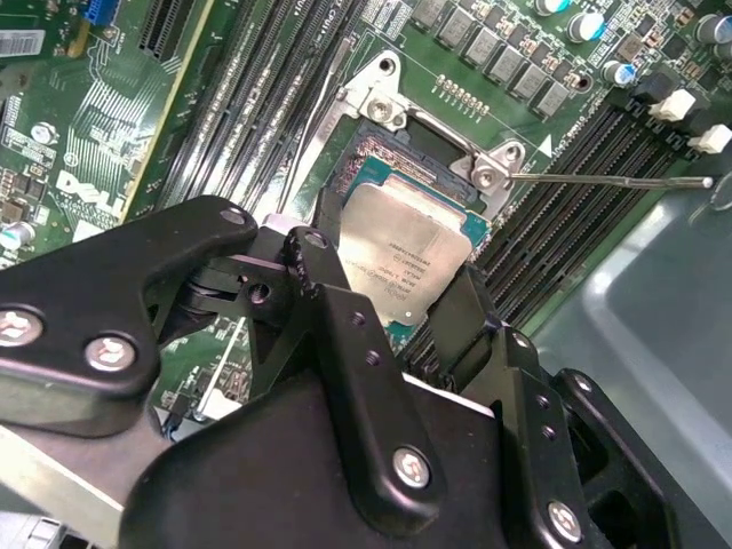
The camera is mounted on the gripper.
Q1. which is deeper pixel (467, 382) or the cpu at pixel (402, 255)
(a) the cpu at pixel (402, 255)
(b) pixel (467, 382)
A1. (a) the cpu at pixel (402, 255)

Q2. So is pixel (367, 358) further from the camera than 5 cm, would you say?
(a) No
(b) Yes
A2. (b) Yes

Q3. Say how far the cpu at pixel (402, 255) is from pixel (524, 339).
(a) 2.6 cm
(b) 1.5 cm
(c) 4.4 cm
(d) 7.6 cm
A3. (c) 4.4 cm

